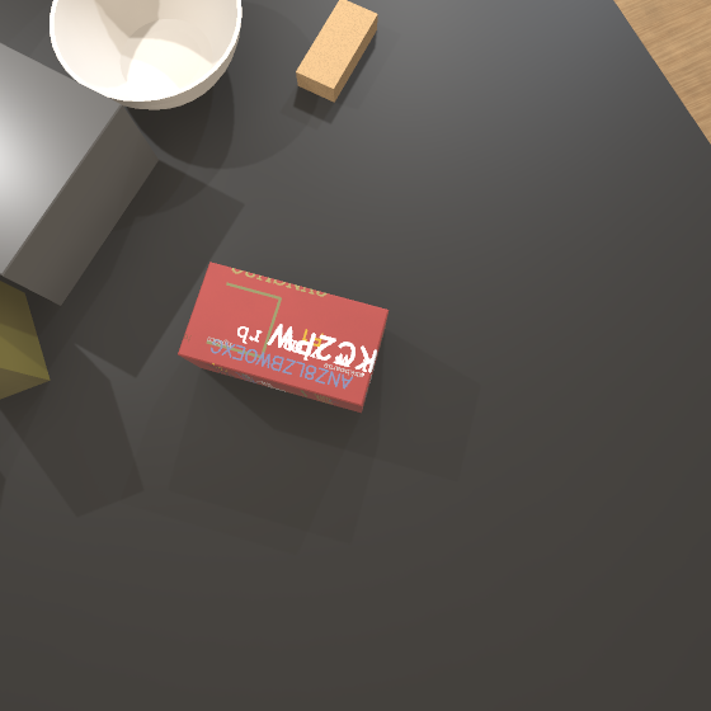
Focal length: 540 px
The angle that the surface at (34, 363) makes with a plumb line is 0 degrees.
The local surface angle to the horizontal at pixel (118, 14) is 46 degrees.
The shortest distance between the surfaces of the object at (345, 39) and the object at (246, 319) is 15.5 cm.
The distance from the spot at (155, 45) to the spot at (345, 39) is 14.2 cm.
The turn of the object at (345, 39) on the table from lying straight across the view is 63 degrees.
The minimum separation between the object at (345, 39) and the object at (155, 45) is 4.3 cm.
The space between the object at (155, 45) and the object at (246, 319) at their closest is 11.7 cm.
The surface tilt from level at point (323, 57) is 0 degrees.
